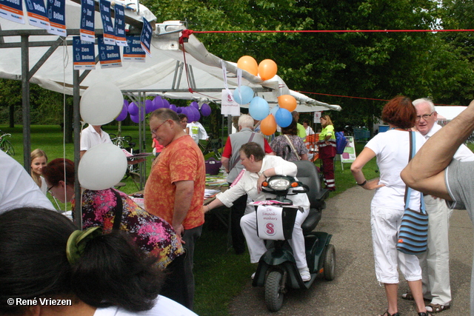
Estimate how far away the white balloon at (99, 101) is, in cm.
269.7
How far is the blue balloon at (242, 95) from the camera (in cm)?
590.6
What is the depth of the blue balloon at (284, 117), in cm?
675.4
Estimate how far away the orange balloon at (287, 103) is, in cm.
690.2
